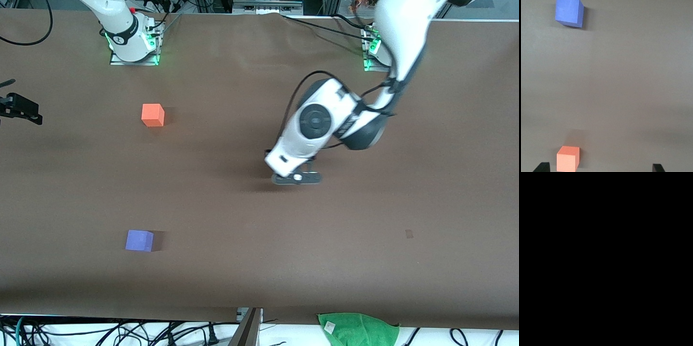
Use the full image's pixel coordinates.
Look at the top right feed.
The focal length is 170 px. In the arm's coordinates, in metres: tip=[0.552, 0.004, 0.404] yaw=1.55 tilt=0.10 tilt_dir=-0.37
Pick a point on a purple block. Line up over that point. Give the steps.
Purple block: pixel (568, 11)
Going straight down, the gripper lands at: (613, 96)
Error right in the picture ≈ -0.112 m
Error up in the picture ≈ 0.238 m
Picture right, in the arm's axes = (cos(yaw), sin(yaw)) = (cos(1.55), sin(1.55)) = (0.021, 1.000)
Picture up, in the arm's axes = (-sin(yaw), cos(yaw)) = (-1.000, 0.021)
Move = error right × picture right + error up × picture up = -0.112 × (0.021, 1.000) + 0.238 × (-1.000, 0.021) = (-0.240, -0.107) m
Target = tip + move = (0.552, 0.004) + (-0.240, -0.107) = (0.312, -0.103) m
Length of the move = √((-0.240)² + (-0.107)²) = 0.263 m
Lined up before moving (within 0.02 m)? 0.263 ≥ 0.02, so no
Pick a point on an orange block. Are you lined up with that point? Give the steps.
Orange block: pixel (568, 159)
Going straight down, the gripper lands at: (613, 96)
Error right in the picture ≈ -0.143 m
Error up in the picture ≈ -0.191 m
Picture right, in the arm's axes = (cos(yaw), sin(yaw)) = (cos(1.55), sin(1.55)) = (0.021, 1.000)
Picture up, in the arm's axes = (-sin(yaw), cos(yaw)) = (-1.000, 0.021)
Move = error right × picture right + error up × picture up = -0.143 × (0.021, 1.000) + (-0.191) × (-1.000, 0.021) = (0.188, -0.147) m
Target = tip + move = (0.552, 0.004) + (0.188, -0.147) = (0.740, -0.143) m
Length of the move = √(0.188² + (-0.147)²) = 0.239 m
Lined up (within 0.02 m)? 0.239 ≥ 0.02, so no
